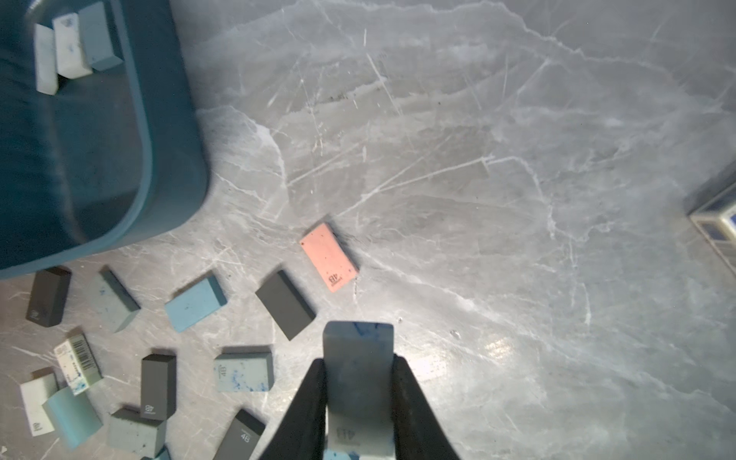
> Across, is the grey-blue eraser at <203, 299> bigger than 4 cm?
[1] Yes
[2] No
[2] No
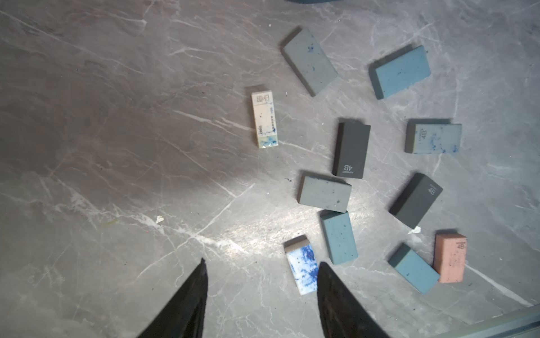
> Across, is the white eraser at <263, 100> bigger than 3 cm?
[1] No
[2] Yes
[1] No
